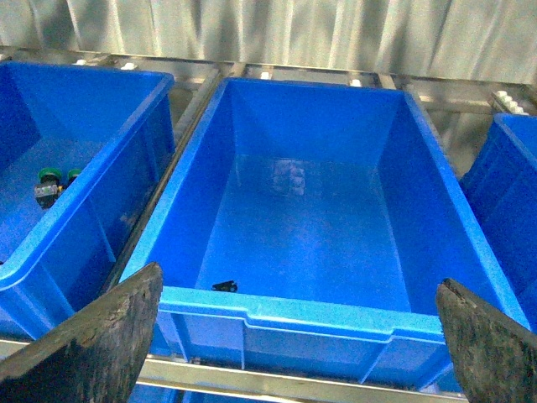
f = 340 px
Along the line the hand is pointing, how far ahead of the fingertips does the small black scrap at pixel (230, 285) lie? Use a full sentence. The remaining forward travel before the fingers are even with the small black scrap at pixel (230, 285) is 29 centimetres.
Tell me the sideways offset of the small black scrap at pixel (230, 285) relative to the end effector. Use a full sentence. Taken left-right from the claw, the small black scrap at pixel (230, 285) is located 6 centimetres left.
